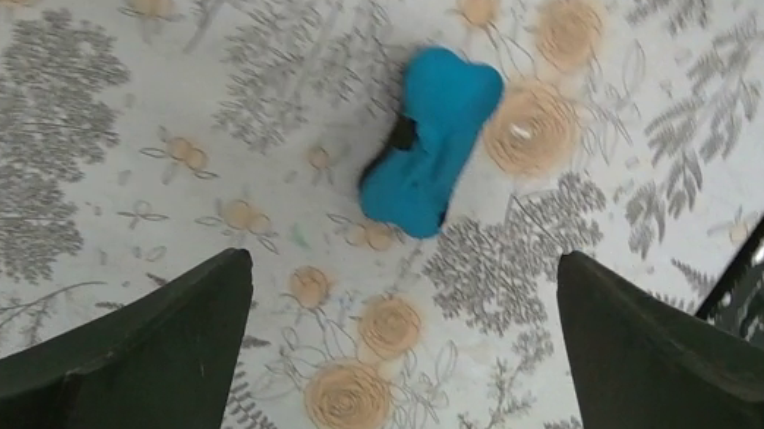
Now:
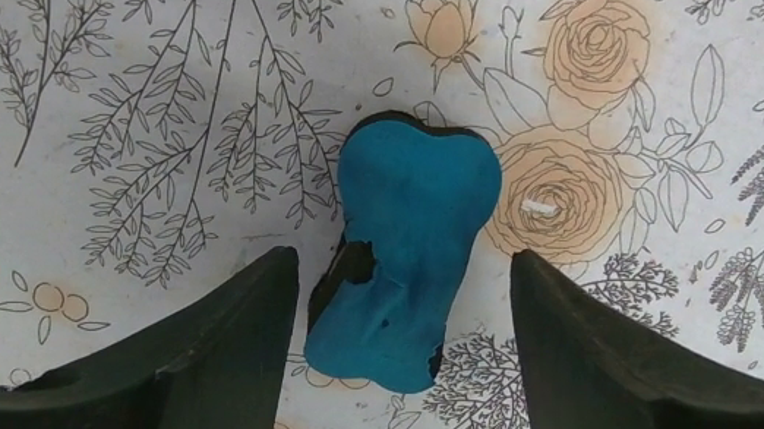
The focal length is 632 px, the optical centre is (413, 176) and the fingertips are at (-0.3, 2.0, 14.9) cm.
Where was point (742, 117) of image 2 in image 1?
[653, 91]
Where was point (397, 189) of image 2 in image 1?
[438, 91]
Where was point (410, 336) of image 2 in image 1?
[430, 194]
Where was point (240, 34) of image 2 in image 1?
out of view
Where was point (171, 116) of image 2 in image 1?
[296, 34]
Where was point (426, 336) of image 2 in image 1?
[440, 197]
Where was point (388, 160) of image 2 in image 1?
[436, 72]
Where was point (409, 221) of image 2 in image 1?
[442, 112]
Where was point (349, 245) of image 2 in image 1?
[403, 121]
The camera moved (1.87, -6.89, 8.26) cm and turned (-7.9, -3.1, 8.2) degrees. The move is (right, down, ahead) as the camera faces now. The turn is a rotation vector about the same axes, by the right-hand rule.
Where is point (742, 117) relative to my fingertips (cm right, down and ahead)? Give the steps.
In image 1: (653, 91)
Lens distortion: small
Without the rotation = (653, 91) rotated by (7.9, 3.1, -8.2) degrees = (680, -41)
Disparity in y = -41 - 117 = -158 px
Pixels from centre = -41 - 176 = -217 px
Depth = (focal length · move down - pixels from centre · move ahead) / disparity = (632 · (-6.89) - (-217) · 8.26) / (-158) = (-4354.48 - (-1792.42)) / (-158) = -2562.06 / (-158) = 16.2 cm
Right of the camera = (x - centre x) · depth / focal length = (742 - 413) · 16.2 / 632 = 8.4 cm
Down from the camera = (y - centre y) · depth / focal length = (117 - 176) · 16.2 / 632 = -1.5 cm
From the fingertips = (right, down, depth) - fingertips = (8.4, -1.5, 16.2) - (-0.3, 2.0, 14.9) = (8.7, -3.5, 1.3) cm
Between the fingers? no
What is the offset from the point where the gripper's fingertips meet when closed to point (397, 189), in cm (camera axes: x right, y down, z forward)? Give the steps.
In image 1: (438, 91)
Lens distortion: small
Without the rotation = (438, 91) rotated by (7.9, 3.1, -8.2) degrees = (454, -5)
Disparity in y = -5 - 189 = -194 px
Pixels from centre = -5 - 176 = -181 px
Depth = (focal length · move down - pixels from centre · move ahead) / disparity = (632 · (-6.89) - (-181) · 8.26) / (-194) = (-4354.48 - (-1495.06)) / (-194) = -2859.42 / (-194) = 14.7 cm
Right of the camera = (x - centre x) · depth / focal length = (397 - 413) · 14.7 / 632 = -0.4 cm
Down from the camera = (y - centre y) · depth / focal length = (189 - 176) · 14.7 / 632 = 0.3 cm
From the fingertips = (right, down, depth) - fingertips = (-0.4, 0.3, 14.7) - (-0.3, 2.0, 14.9) = (-0.1, -1.7, -0.2) cm
Between the fingers? maybe
